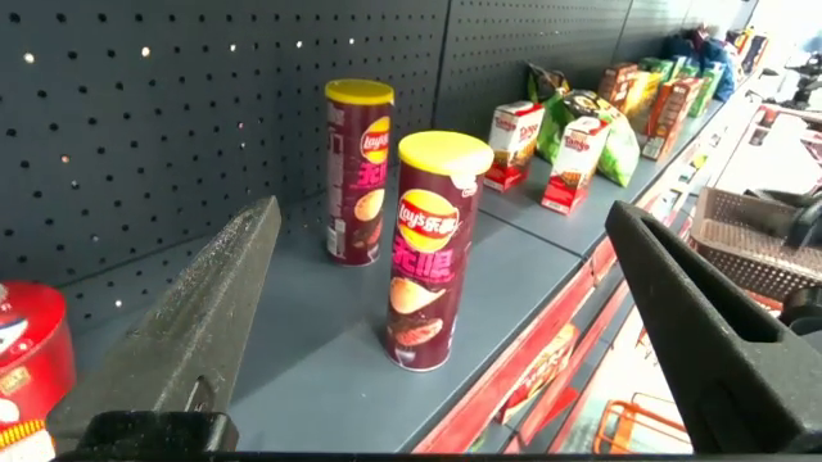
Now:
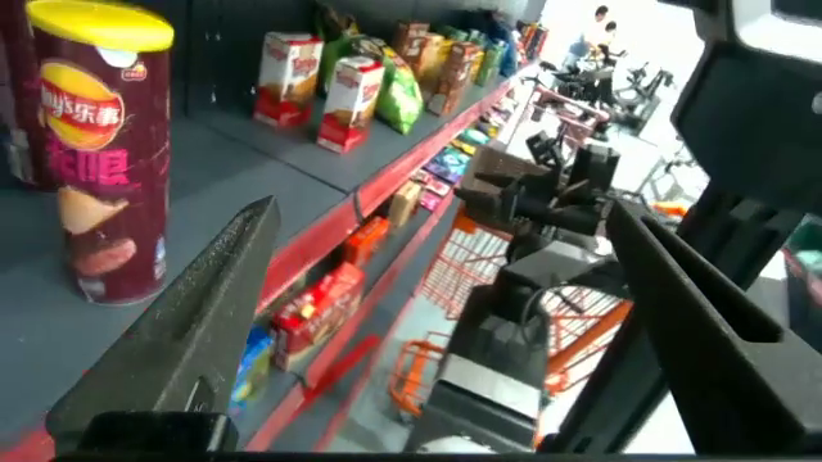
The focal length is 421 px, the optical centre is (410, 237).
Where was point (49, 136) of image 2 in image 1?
[399, 240]
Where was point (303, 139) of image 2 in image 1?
[528, 200]
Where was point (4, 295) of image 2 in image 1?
[343, 355]
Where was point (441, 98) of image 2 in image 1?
[658, 141]
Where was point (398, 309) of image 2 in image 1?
[598, 362]
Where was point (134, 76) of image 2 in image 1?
[469, 192]
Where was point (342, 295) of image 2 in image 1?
[557, 351]
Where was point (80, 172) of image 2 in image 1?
[418, 268]
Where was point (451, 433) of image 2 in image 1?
out of view
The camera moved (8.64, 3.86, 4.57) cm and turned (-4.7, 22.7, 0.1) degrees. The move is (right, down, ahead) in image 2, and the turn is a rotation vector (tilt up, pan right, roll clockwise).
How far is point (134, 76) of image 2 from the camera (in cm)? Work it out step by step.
In image 1: (469, 192)
Lens distortion: small
With the camera's turn undone = (469, 192) rotated by (4.7, -22.7, -0.1) degrees = (299, 155)
Shift in x = 299 - 134 = 165 px
Pixels from centre = 299 - 410 = -111 px
Depth = (focal length * move right - pixels from centre * move ahead) / shift = (421 * 8.64 - (-111) * 4.57) / 165 = (3637.44 - (-507.27)) / 165 = 4144.71 / 165 = 25.1 cm
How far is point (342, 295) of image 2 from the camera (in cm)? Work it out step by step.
In image 1: (557, 351)
Lens distortion: small
With the camera's turn undone = (557, 351) rotated by (4.7, -22.7, -0.1) degrees = (384, 309)
Shift in x = 384 - 342 = 42 px
Pixels from centre = 384 - 410 = -26 px
Depth = (focal length * move right - pixels from centre * move ahead) / shift = (421 * 8.64 - (-26) * 4.57) / 42 = (3637.44 - (-118.82)) / 42 = 3756.26 / 42 = 89.4 cm
